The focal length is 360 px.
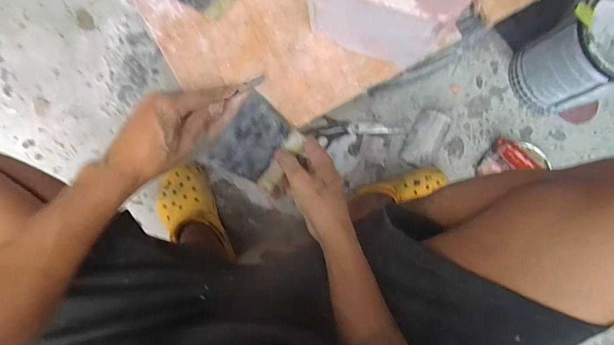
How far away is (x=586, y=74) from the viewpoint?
1.845 ft

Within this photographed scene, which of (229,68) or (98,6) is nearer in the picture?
(229,68)

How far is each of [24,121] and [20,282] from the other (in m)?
0.614

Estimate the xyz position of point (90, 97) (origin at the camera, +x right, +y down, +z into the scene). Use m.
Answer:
(-0.445, -0.155, 0.758)

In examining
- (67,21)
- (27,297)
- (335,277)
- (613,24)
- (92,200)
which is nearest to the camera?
(27,297)

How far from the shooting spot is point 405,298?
37.2 cm

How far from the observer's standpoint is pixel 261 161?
0.452 meters

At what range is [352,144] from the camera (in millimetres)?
723

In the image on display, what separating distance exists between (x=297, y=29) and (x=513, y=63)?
0.494 meters

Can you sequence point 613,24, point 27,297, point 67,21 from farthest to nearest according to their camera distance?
point 67,21 > point 613,24 > point 27,297

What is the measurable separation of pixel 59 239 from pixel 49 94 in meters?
0.591

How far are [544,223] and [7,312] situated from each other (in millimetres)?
440

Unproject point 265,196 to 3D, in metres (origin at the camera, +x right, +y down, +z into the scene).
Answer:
(-0.083, 0.050, 0.723)

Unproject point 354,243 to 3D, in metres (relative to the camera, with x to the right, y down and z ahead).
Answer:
(0.051, 0.076, 0.377)

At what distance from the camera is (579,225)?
297mm

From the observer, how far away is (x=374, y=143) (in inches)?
28.51

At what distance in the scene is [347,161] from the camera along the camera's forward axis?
72.3cm

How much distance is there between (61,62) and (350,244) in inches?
28.98

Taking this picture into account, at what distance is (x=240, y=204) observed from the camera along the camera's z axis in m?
0.730

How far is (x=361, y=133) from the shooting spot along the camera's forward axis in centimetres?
72.2

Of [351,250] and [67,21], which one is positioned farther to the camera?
[67,21]

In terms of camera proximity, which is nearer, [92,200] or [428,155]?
[92,200]

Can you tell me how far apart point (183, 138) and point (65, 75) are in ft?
1.720
